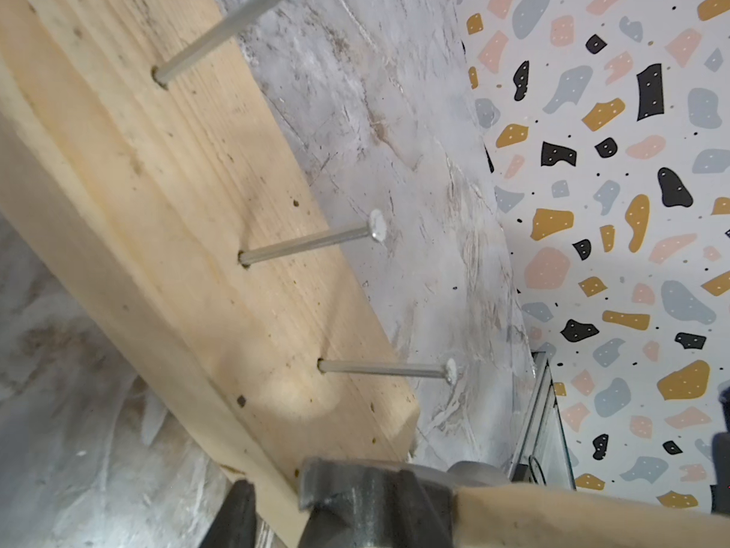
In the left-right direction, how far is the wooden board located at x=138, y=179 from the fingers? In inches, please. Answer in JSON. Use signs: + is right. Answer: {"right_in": -1.7}
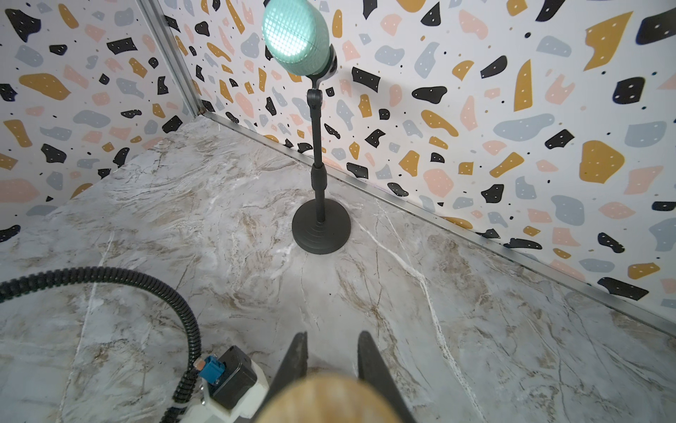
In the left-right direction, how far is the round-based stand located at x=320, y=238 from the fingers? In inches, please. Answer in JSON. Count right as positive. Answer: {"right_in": -1.0}
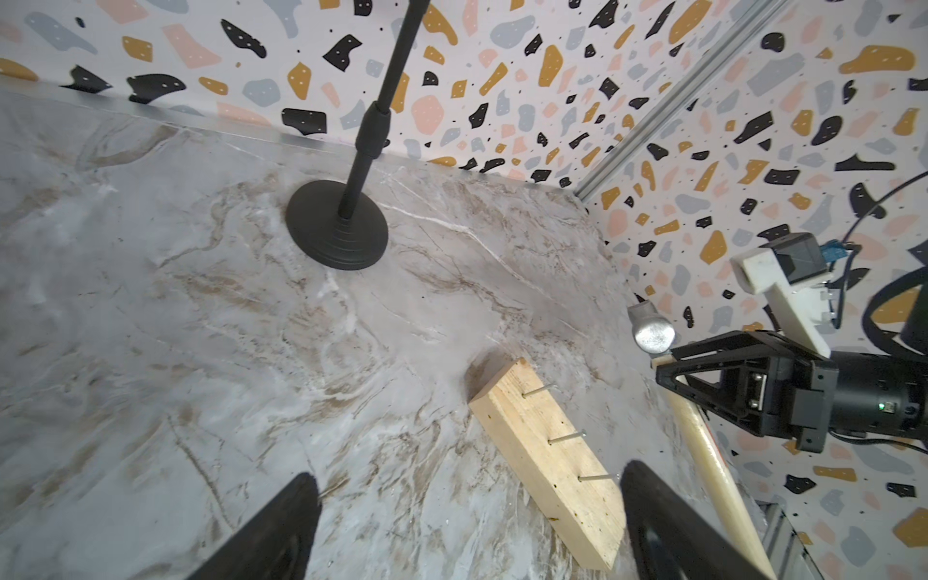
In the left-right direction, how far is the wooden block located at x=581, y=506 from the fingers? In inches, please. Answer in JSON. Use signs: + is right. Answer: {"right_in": 4.9}
